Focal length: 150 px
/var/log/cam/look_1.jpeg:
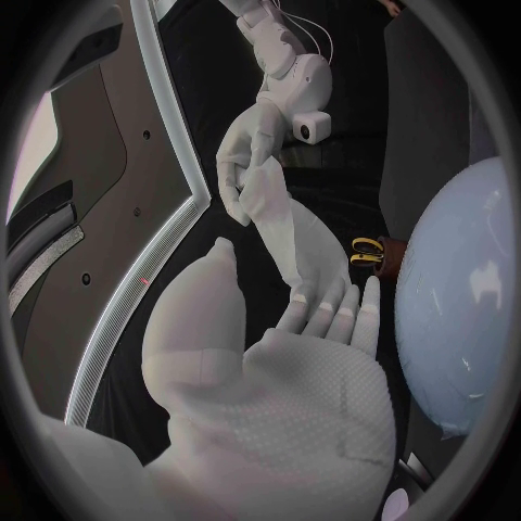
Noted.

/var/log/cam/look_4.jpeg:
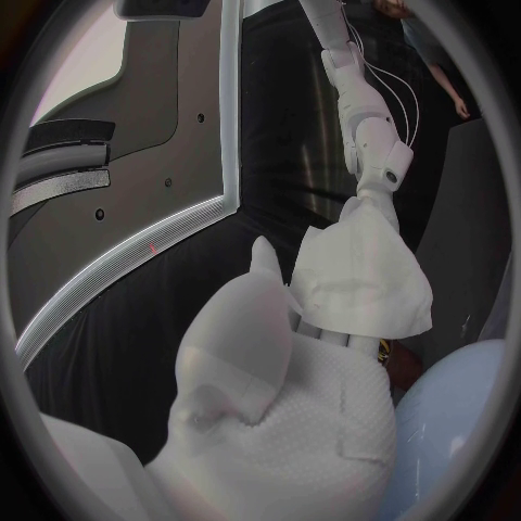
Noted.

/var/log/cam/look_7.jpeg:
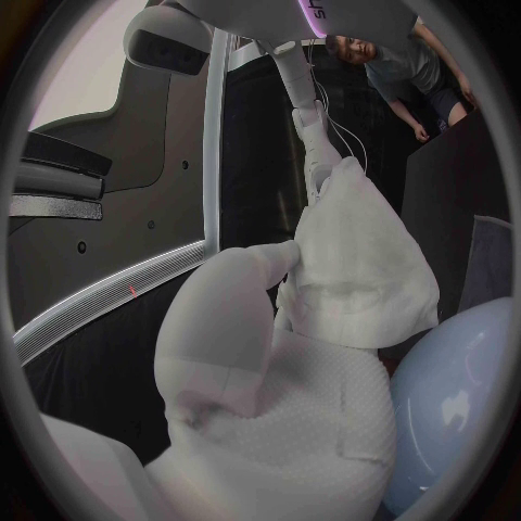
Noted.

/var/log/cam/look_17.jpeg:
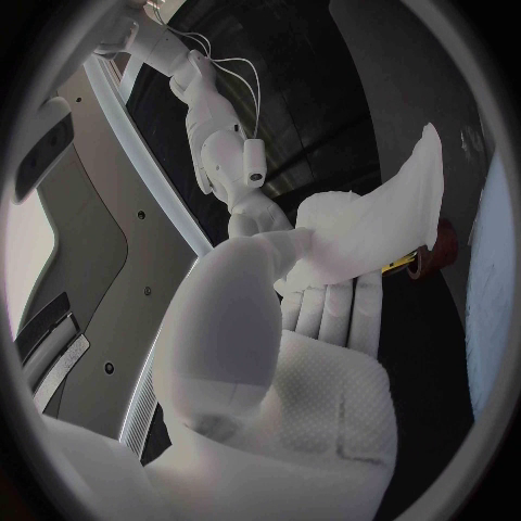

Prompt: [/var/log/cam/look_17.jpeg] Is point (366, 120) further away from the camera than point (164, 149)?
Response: no

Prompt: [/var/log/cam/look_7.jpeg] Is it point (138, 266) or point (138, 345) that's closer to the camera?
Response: point (138, 345)

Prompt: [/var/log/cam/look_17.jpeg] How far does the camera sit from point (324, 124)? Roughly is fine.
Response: About 742 mm from the camera.

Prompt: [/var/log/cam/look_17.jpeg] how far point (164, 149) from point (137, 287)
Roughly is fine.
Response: Straight line: 1041 mm.

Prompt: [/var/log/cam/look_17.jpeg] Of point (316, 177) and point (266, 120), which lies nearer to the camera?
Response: Point (266, 120) is in front.

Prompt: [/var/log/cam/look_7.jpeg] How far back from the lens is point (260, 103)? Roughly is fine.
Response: The depth is 1101 mm.

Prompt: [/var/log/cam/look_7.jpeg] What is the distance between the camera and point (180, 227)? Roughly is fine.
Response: 1303 mm.

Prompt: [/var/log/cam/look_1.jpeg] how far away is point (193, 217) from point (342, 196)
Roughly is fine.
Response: Roughly 1450 mm.

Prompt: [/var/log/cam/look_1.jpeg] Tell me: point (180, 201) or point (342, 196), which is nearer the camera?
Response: Point (342, 196) sits closer.

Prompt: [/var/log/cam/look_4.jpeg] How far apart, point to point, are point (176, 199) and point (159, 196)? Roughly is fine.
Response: Roughly 155 mm.

